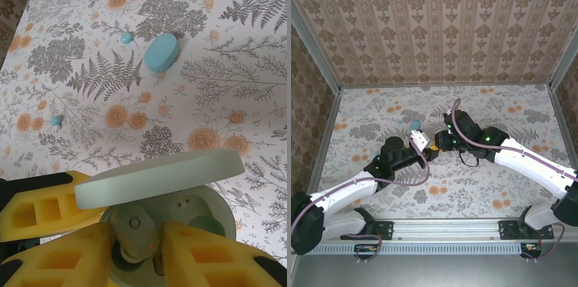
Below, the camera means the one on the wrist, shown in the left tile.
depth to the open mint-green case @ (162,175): 2.6 in.
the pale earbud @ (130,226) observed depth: 3.1 in.
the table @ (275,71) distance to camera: 12.1 in.
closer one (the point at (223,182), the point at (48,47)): The point at (223,182).
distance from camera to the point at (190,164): 2.6 in.
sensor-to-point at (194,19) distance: 14.6 in.
